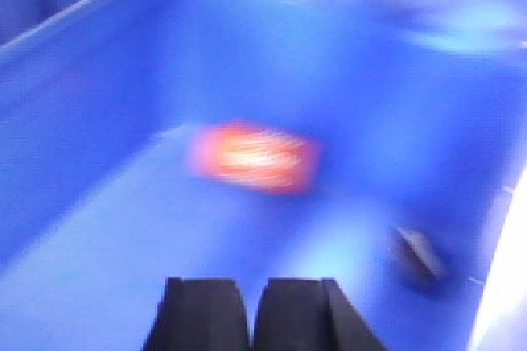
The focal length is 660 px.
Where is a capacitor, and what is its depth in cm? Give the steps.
Position in the image: (254, 157)
Edges: (247, 187), (262, 127)
Span in pixels = sqrt((262 - 247)^2 + (187 - 127)^2) = 62 px
True span ≈ 5.3 cm
Distance = focal length * true span / span in pixels = 660 * 5.3 / 62 = 56.4 cm
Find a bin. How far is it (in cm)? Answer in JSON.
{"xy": [0, 185], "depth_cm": 43.3}
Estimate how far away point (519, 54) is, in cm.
46.6
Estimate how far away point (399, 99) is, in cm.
49.5
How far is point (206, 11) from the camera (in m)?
0.528
